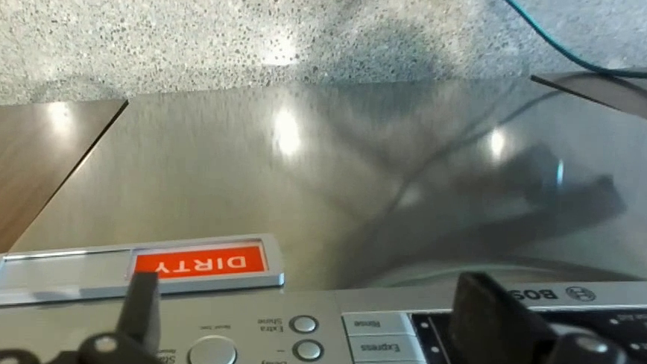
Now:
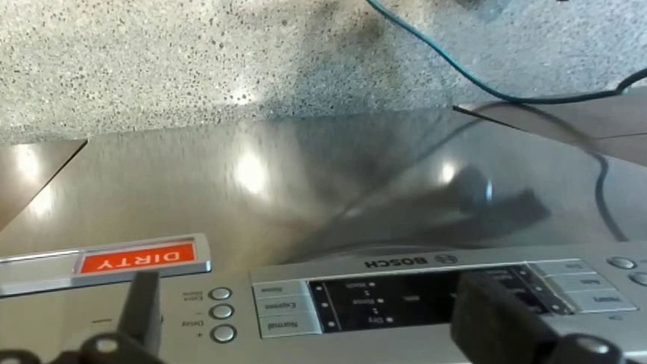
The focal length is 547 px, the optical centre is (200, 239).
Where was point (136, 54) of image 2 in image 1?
[183, 5]
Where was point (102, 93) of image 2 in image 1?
[144, 48]
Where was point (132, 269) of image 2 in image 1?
[192, 278]
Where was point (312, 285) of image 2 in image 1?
[416, 320]
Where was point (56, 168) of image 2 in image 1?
[95, 134]
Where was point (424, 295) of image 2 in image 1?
hidden
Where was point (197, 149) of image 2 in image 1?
[248, 117]
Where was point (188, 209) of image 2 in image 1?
[246, 194]
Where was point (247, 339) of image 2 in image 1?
out of view
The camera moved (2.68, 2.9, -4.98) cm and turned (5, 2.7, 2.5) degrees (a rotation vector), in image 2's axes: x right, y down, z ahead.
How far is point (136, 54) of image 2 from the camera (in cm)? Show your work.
Match in image 1: (183, 5)
Lens distortion: small
Corrected for the turn = (183, 5) rotated by (-5, -2.7, -2.5) degrees = (149, 60)
Parallax in x = 149 − 136 = 13 px
Pixels from centre = 149 − 200 = -51 px
Depth = (focal length × move right − pixels from centre × move ahead) / parallax = (547 × 2.68 − (-51) × (-4.98)) / 13 = (1465.96 − 253.98) / 13 = 1211.98 / 13 = 93.2 cm
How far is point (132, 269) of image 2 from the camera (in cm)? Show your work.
Match in image 1: (192, 278)
Lens distortion: small
Corrected for the turn = (192, 278) rotated by (-5, -2.7, -2.5) degrees = (169, 327)
Parallax in y = 327 − 269 = 58 px
Pixels from centre = 327 − 239 = 88 px
Depth = (focal length × move down − pixels from centre × move ahead) / parallax = (547 × 2.9 − 88 × (-4.98)) / 58 = (1586.3 − (-438.24)) / 58 = 2024.54 / 58 = 34.9 cm
